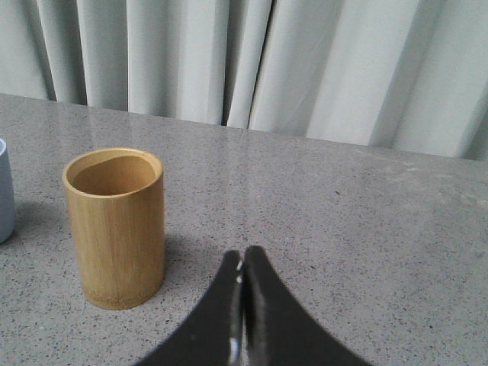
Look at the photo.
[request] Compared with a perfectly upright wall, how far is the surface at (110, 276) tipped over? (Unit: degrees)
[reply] 2
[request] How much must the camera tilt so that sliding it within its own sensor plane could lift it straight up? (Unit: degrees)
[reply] 32
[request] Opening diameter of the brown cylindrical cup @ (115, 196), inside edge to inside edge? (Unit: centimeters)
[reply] 7.7
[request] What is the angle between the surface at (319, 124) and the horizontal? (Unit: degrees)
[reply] 89
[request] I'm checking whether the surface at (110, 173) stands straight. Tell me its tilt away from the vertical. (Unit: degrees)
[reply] 8
